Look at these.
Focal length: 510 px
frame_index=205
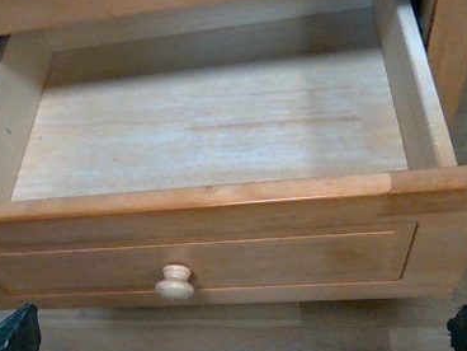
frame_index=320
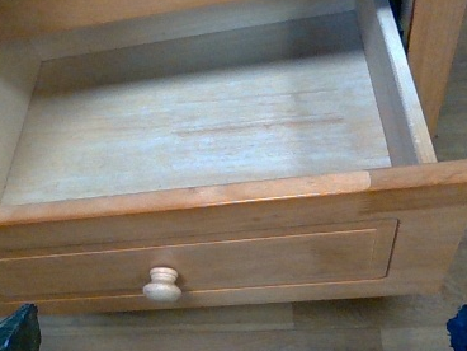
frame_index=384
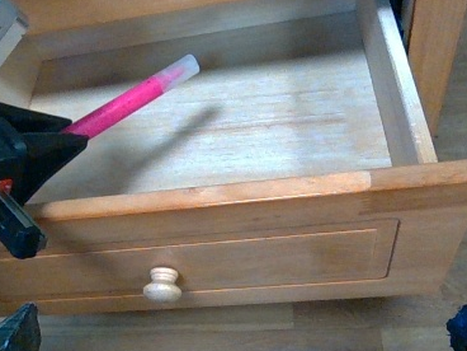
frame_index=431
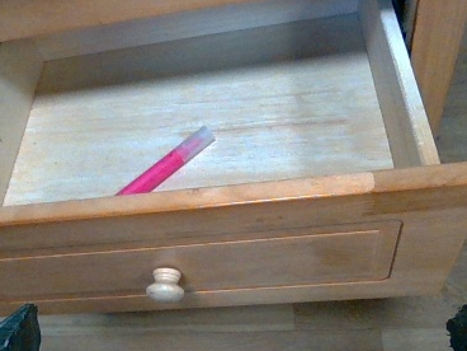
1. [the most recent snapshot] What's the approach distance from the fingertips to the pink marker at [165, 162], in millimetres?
304
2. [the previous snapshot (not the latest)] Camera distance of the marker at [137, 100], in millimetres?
366
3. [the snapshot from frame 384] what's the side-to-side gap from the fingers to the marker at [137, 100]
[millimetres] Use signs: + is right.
-50
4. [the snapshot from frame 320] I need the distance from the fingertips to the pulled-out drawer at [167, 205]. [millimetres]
172
